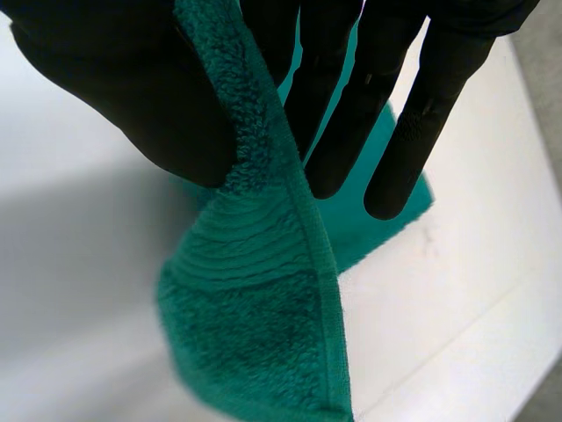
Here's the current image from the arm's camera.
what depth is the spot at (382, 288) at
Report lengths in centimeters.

about 31.8 centimeters

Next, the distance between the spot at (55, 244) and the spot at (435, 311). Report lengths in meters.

about 0.336 meters

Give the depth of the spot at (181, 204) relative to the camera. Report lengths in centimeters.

about 23.5 centimeters

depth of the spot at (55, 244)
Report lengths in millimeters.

about 195 millimeters

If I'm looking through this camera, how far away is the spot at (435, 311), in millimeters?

about 350 millimeters

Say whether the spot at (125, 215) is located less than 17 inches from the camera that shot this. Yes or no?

yes

